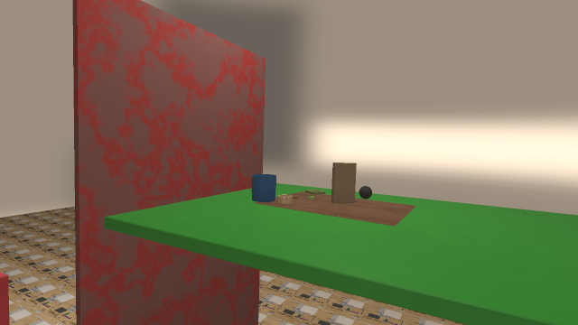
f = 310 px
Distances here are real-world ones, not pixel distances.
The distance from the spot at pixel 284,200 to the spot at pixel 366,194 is 31.1 cm.
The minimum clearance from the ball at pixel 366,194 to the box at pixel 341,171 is 7.2 cm.
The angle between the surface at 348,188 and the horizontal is 90 degrees.
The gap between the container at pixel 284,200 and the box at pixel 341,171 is 13.1 cm.
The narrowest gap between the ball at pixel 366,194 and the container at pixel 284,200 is 26.7 cm.
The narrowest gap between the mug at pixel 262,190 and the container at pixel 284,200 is 1.6 cm.
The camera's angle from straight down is 86 degrees.
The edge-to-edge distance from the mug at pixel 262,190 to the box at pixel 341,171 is 18.4 cm.
